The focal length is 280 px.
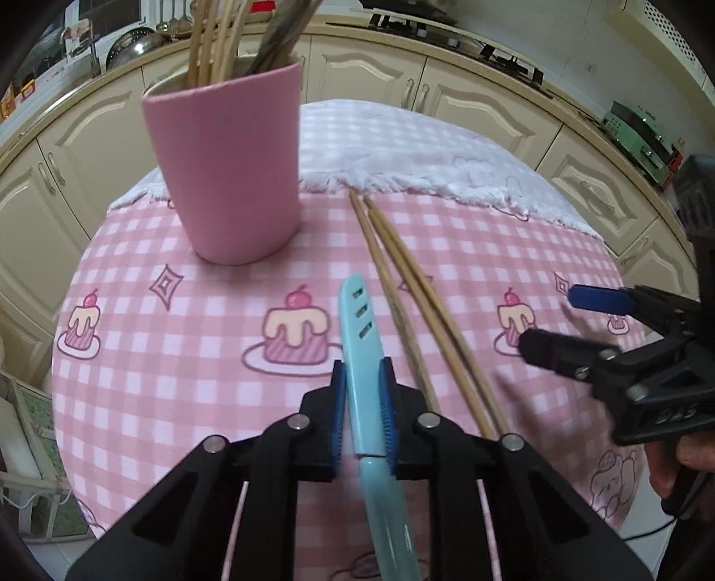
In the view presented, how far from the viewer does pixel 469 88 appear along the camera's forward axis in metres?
0.534

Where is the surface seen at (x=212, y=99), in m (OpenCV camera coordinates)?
(-0.054, -0.073, 0.070)

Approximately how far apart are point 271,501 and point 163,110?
0.133 m

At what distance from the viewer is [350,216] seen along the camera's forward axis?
0.190 meters

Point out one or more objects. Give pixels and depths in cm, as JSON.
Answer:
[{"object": "pink cup", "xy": [228, 170], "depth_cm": 10.1}]

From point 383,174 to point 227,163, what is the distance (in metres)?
0.149

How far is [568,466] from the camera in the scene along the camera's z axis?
0.383ft

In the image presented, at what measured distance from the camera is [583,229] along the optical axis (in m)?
0.249

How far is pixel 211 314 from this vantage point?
13.8cm

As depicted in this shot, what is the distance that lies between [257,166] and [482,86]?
2.424 feet

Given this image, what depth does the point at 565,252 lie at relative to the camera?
0.219 metres

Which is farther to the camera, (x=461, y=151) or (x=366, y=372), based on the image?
(x=461, y=151)

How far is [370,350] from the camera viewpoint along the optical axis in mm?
126

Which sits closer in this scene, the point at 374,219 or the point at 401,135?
the point at 374,219

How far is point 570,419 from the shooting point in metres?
0.134

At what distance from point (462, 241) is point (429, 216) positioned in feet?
0.105

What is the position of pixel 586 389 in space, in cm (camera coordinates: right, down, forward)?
(17.0, 6.8, 14.7)

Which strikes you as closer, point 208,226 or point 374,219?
point 208,226
